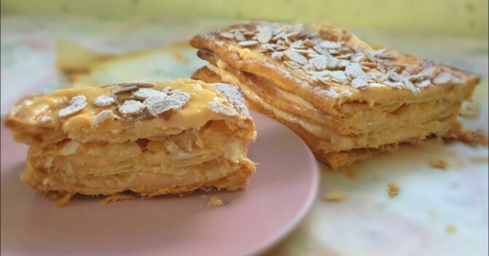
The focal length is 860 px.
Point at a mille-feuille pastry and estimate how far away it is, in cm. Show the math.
Location: (335, 87)
Opposite edges: (191, 44), (459, 124)
Apparent span = sqrt((459 - 191)^2 + (124 - 44)^2) = 280 px
True span: about 15.0 cm
Depth = focal length * true span / apparent span = 860 * 15.0 / 280 = 46.1 cm
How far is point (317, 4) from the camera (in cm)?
54.7
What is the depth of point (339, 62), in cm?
46.4
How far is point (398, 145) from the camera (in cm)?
46.2
